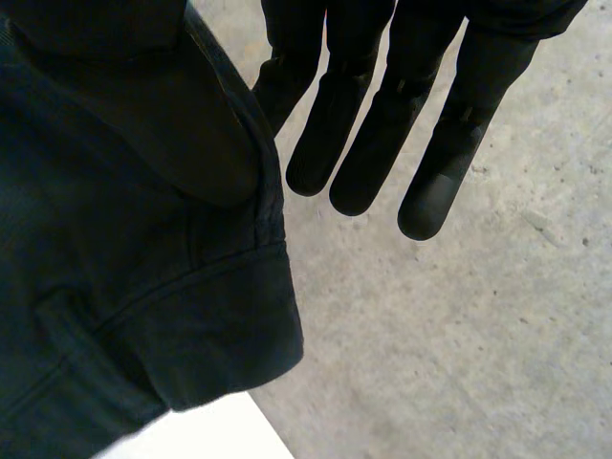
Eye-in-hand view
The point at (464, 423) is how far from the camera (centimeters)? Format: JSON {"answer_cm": 56.7}
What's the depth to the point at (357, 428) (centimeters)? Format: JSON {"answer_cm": 62.4}
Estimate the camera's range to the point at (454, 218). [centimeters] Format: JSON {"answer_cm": 60.0}
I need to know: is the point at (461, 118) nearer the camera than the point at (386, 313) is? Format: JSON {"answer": true}
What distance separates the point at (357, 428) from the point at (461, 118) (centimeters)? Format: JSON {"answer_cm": 62.8}
